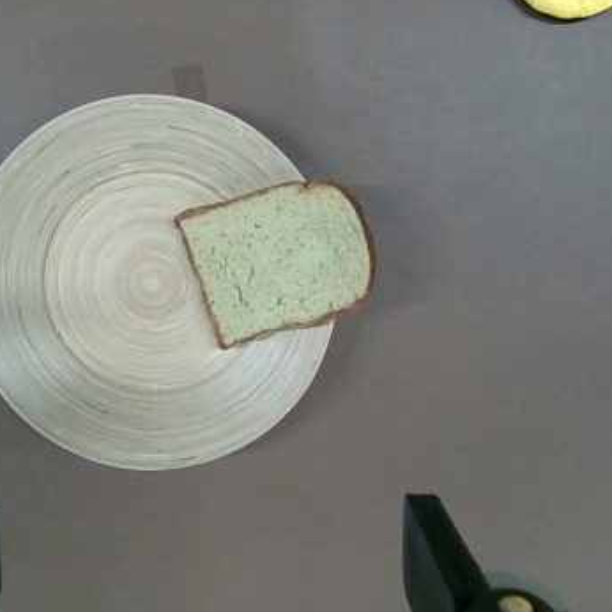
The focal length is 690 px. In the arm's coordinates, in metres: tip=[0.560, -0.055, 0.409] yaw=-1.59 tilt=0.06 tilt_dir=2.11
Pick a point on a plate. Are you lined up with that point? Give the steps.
Plate: at (84, 305)
Going straight down, the gripper lands at: (258, 275)
Offset right in the picture ~ -0.147 m
Offset up in the picture ~ -0.028 m
Picture right, in the arm's axes = (cos(yaw), sin(yaw)) = (cos(-1.59), sin(-1.59)) = (-0.019, -1.000)
Picture up, in the arm's axes = (-sin(yaw), cos(yaw)) = (1.000, -0.019)
Move = offset right * picture right + offset up * picture up = -0.147 * (-0.019, -1.000) + (-0.028) * (1.000, -0.019) = (-0.025, 0.148) m
New position = tip + move = (0.560, -0.055) + (-0.025, 0.148) = (0.535, 0.093) m
Distance to move = sqrt((-0.025)**2 + 0.148**2) = 0.150 m
Lined up (within 0.02 m)? 0.150 >= 0.02, so no
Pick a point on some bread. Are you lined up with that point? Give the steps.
Bread: at (283, 257)
Going straight down, the gripper lands at: (258, 275)
Offset right in the picture ~ 0.021 m
Offset up in the picture ~ 0.014 m
Picture right, in the arm's axes = (cos(yaw), sin(yaw)) = (cos(-1.59), sin(-1.59)) = (-0.019, -1.000)
Picture up, in the arm's axes = (-sin(yaw), cos(yaw)) = (1.000, -0.019)
Move = offset right * picture right + offset up * picture up = 0.021 * (-0.019, -1.000) + 0.014 * (1.000, -0.019) = (0.014, -0.021) m
New position = tip + move = (0.560, -0.055) + (0.014, -0.021) = (0.574, -0.076) m
Distance to move = sqrt(0.014**2 + (-0.021)**2) = 0.025 m
Lined up (within 0.02 m)? 0.025 >= 0.02, so no
